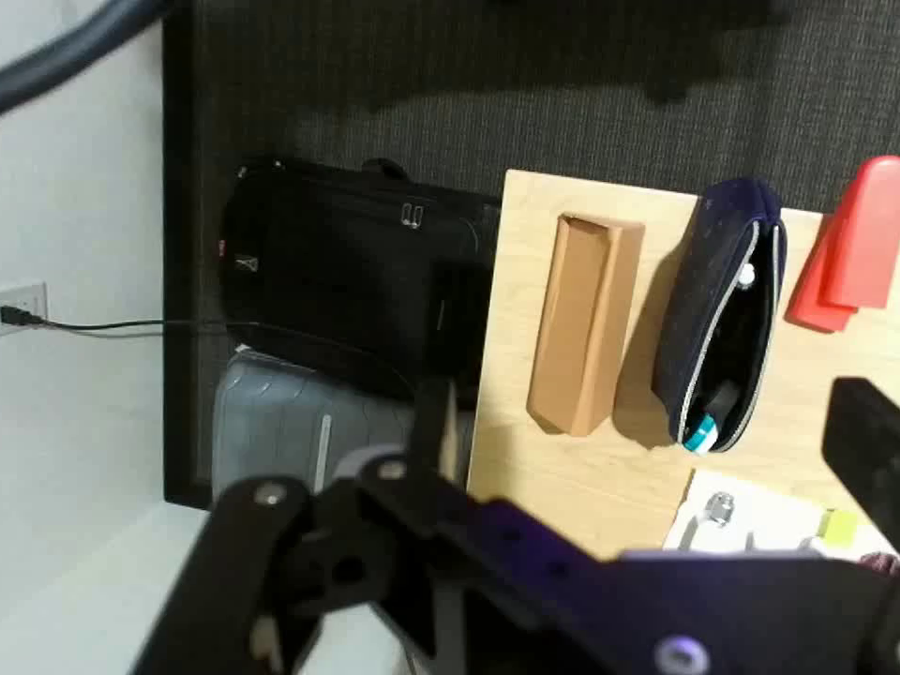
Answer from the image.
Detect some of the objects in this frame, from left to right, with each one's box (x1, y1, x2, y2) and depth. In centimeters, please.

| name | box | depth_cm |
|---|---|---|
| gray suitcase | [212, 349, 473, 498] | 125.0 |
| black suitcase | [220, 158, 499, 405] | 113.3 |
| brown cardboard box | [528, 215, 645, 436] | 50.5 |
| dark blue pencil case | [652, 178, 787, 454] | 48.5 |

